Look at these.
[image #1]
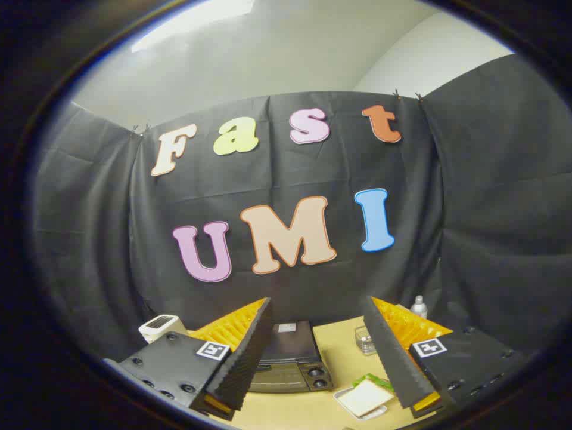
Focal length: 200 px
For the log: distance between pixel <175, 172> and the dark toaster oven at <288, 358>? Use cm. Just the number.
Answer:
101.7
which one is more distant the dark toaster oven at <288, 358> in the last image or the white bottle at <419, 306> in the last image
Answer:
white bottle
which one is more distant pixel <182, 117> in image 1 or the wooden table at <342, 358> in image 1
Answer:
pixel <182, 117> in image 1
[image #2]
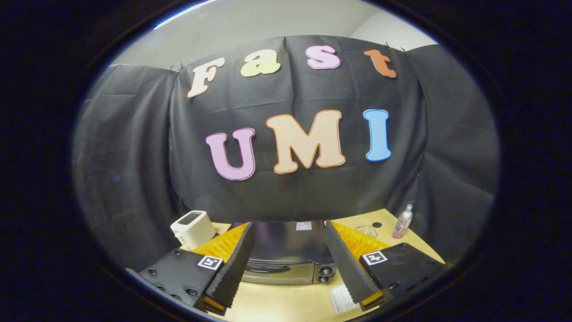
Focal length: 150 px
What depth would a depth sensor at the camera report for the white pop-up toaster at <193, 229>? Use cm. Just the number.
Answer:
47.4
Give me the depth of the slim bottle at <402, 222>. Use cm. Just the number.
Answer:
43.5
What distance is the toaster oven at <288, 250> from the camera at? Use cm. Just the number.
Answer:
31.8
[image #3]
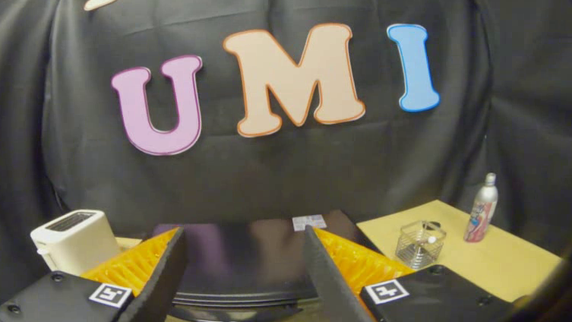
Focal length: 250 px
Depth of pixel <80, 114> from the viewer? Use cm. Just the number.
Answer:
60.7
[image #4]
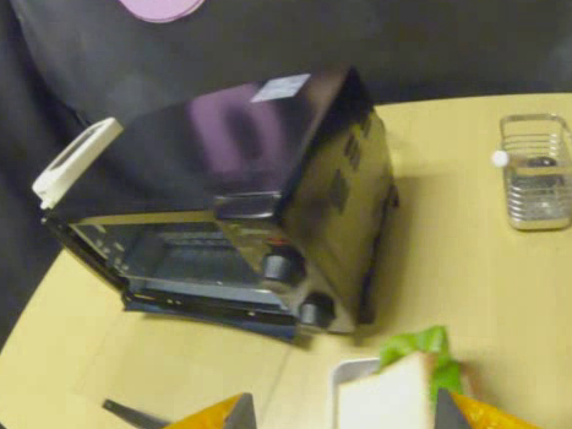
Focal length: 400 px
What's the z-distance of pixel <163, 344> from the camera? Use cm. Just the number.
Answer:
45.4
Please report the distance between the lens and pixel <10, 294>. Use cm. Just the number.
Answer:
92.2
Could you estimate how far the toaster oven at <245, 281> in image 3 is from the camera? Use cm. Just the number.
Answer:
23.5
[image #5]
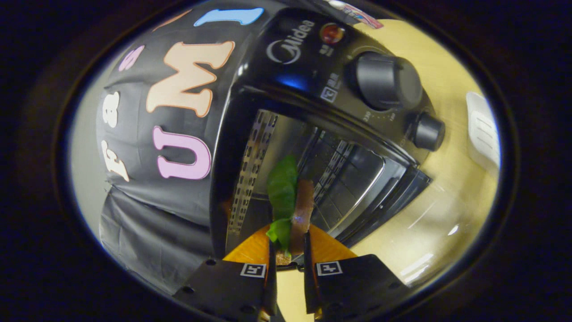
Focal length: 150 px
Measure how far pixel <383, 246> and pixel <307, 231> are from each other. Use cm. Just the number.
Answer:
12.7
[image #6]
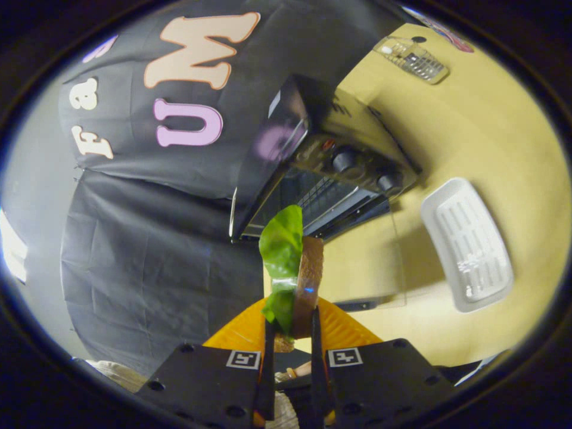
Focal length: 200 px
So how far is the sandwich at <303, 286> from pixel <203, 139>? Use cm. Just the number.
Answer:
82.5
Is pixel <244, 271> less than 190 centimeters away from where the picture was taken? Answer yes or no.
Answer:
yes
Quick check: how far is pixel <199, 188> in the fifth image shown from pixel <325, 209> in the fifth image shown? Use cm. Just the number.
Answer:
68.8
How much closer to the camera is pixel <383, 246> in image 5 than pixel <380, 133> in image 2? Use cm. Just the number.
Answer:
51.1
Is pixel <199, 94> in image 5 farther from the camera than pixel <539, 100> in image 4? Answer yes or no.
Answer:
no
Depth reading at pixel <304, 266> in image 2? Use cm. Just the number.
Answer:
26.2
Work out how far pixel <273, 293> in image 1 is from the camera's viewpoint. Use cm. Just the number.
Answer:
77.9
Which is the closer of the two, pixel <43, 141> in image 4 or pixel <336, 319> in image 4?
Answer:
pixel <336, 319> in image 4
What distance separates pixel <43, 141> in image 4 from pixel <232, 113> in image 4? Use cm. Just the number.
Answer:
88.7
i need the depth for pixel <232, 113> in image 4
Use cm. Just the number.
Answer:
39.3
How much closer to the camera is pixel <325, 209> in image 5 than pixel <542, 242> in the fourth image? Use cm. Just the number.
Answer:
15.0
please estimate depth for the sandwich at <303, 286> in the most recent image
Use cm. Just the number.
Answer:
11.3
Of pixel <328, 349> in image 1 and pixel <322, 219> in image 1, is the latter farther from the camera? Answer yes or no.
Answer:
yes
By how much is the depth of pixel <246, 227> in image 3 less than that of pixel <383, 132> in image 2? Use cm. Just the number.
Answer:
27.5
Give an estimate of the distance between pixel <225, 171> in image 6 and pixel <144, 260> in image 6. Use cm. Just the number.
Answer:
73.8
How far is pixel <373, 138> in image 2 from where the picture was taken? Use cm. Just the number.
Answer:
65.9
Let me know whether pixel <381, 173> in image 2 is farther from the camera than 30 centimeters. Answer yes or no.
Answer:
yes
